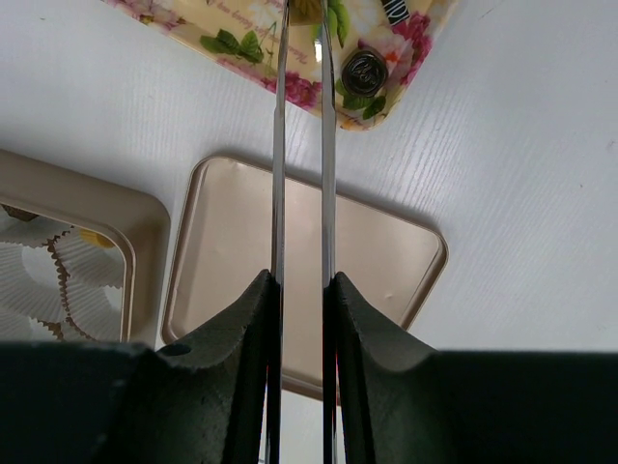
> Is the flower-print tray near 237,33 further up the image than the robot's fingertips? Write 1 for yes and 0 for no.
1
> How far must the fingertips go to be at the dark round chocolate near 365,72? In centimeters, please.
12.8 cm
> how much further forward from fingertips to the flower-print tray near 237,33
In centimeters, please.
14.7 cm
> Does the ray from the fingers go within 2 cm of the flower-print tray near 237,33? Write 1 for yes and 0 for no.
0
